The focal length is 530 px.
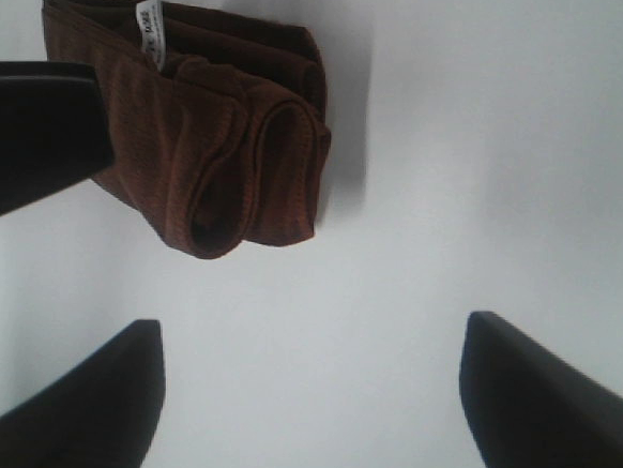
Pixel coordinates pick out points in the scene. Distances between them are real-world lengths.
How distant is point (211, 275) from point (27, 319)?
0.185 m

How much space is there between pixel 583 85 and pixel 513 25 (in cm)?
3.7

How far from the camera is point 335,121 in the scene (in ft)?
0.857

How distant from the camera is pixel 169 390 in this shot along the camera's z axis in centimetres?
35.3

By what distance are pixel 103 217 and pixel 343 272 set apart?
0.559 feet

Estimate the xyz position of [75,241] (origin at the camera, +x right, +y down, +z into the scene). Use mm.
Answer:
(-160, 5, 366)

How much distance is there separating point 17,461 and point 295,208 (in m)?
0.175

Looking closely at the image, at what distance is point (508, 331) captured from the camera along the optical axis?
10.8 cm

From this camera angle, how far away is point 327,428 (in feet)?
0.985

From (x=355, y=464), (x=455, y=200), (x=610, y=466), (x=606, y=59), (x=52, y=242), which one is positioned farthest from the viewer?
(x=52, y=242)

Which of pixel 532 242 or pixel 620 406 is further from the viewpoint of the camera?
pixel 532 242

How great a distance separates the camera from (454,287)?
0.251m

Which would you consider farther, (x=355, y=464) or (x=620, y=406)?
(x=355, y=464)

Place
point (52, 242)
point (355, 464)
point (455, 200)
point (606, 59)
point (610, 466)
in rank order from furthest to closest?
point (52, 242) > point (355, 464) > point (455, 200) > point (606, 59) > point (610, 466)

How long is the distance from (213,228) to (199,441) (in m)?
0.186

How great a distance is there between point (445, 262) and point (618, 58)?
0.107m

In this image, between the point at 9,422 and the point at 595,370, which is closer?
the point at 9,422

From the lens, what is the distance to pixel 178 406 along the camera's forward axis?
1.152 ft

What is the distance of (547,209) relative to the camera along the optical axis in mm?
226

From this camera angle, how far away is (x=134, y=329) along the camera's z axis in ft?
0.362

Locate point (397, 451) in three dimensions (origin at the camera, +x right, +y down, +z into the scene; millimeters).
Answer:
(44, 112, 282)

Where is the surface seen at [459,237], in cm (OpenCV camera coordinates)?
(6.7, 0.1, 24.5)

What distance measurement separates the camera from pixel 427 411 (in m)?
0.270
